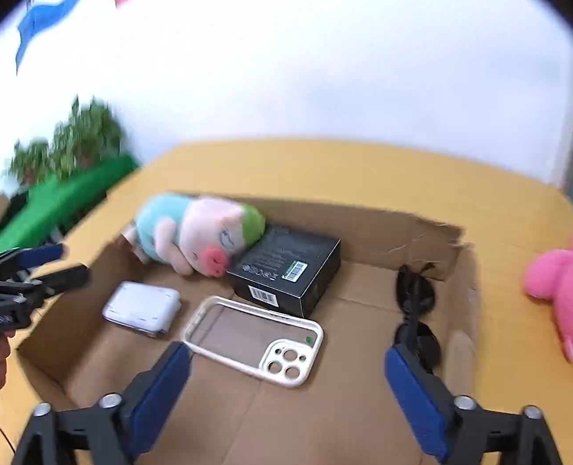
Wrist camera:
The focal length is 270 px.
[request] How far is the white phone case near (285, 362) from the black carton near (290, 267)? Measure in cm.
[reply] 9.7
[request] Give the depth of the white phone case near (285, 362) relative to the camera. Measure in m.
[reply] 0.233
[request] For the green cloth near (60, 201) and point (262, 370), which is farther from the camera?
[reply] green cloth near (60, 201)
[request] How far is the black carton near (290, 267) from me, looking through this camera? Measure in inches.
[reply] 11.0
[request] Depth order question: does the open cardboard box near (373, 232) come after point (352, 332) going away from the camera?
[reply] Yes
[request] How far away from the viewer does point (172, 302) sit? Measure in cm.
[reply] 28.7
